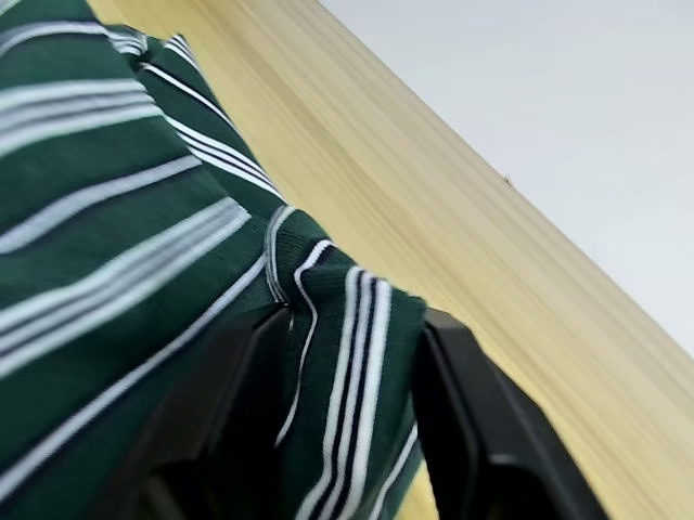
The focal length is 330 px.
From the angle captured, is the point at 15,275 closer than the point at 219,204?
Yes

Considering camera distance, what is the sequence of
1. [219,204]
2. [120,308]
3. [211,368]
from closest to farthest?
[211,368]
[120,308]
[219,204]

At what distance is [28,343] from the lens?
75mm

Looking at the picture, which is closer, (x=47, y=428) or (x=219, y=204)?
(x=47, y=428)

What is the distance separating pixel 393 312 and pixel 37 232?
0.095m

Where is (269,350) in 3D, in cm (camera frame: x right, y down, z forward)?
(-1.7, 1.6, 7.3)

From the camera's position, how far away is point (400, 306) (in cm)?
7.4

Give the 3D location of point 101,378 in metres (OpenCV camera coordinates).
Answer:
(-0.060, 0.024, 0.081)

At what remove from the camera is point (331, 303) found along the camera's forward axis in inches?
3.23

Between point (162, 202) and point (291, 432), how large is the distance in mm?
78

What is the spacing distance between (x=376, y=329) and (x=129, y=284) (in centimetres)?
6.6

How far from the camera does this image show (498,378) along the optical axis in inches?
2.50

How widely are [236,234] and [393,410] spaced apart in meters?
0.075

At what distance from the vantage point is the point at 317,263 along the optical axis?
10.3 cm

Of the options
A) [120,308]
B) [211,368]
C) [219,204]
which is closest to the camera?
[211,368]

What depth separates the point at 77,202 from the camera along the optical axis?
0.092 metres

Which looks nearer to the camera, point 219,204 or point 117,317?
point 117,317

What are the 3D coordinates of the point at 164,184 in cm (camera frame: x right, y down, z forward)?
(-5.8, -3.0, 10.5)

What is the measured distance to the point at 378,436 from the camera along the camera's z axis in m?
0.071

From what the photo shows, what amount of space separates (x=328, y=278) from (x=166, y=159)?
0.237ft

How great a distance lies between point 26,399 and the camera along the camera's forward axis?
7.1cm

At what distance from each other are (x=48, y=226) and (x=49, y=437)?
5.3cm

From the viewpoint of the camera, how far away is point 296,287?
97 mm
